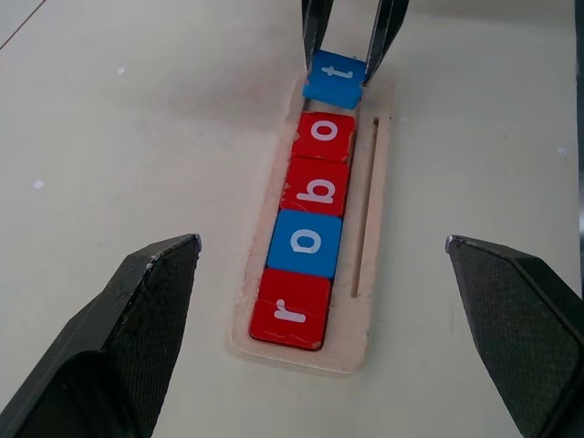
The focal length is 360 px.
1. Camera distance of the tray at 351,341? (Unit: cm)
The camera is separated from the tray at 351,341 by 15 centimeters.
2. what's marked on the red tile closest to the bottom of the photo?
it has a white lowercase letter r on it.
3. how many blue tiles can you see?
there are two blue tiles.
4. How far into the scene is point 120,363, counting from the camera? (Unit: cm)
Seen from the camera, point 120,363 lies at a depth of 6 centimeters.
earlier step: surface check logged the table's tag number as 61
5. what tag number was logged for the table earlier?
it was 61
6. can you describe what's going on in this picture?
a narrow wooden tray sits on a pale surface, holding a row of red and blue letter tiles. a dark gripper at the top is at the blue tile on the far end, and two black gripper fingers show at the bottom corners.
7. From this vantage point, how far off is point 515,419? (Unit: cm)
In this image, the depth of point 515,419 is roughly 7 centimeters.
